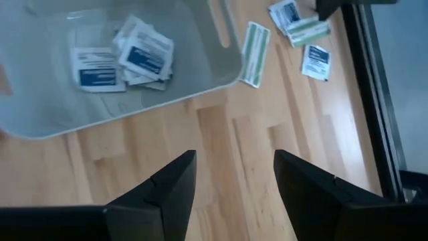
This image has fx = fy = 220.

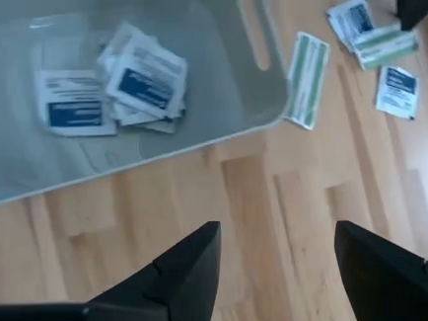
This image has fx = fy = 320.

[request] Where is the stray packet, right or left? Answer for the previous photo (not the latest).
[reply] right
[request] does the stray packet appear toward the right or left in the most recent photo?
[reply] right
